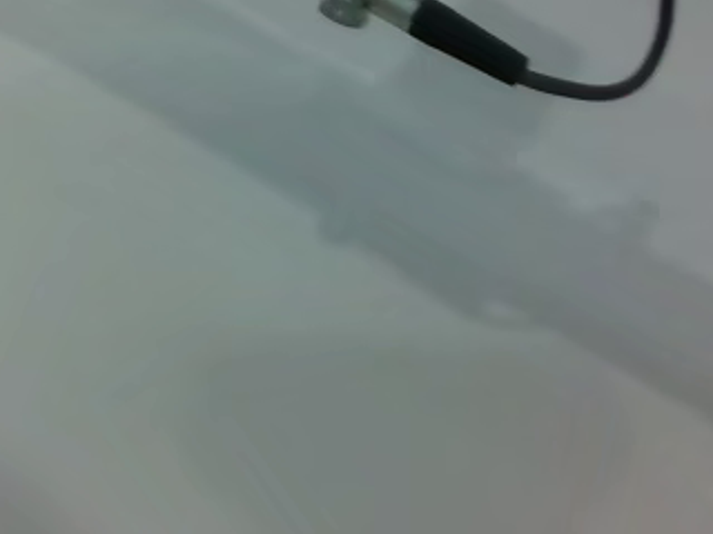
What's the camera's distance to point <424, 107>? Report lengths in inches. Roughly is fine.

16 in

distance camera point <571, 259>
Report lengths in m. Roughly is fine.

0.37 m

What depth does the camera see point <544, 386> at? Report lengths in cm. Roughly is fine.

33 cm

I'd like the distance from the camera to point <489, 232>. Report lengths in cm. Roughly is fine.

37 cm

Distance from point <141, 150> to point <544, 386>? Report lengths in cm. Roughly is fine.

12 cm

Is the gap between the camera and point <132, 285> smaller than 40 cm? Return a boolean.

true

